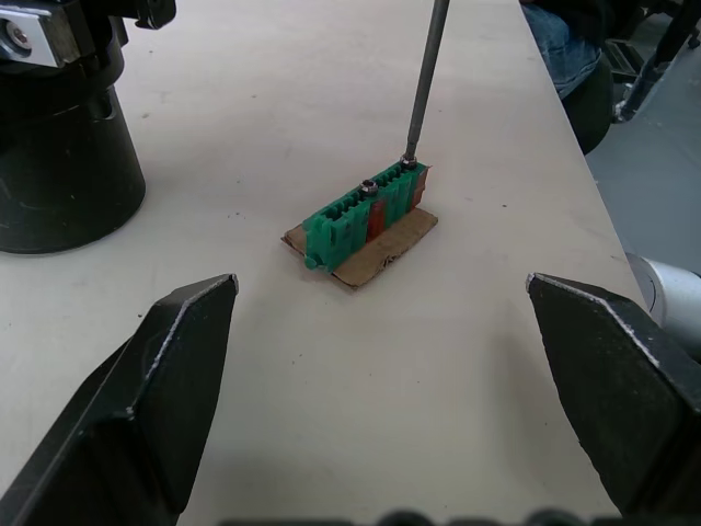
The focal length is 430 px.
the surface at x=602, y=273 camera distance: 12.4 cm
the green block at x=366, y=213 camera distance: 11.9 cm
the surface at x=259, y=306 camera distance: 11.1 cm
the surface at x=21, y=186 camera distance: 10.1 cm
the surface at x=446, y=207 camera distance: 14.3 cm
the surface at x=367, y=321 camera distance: 10.9 cm
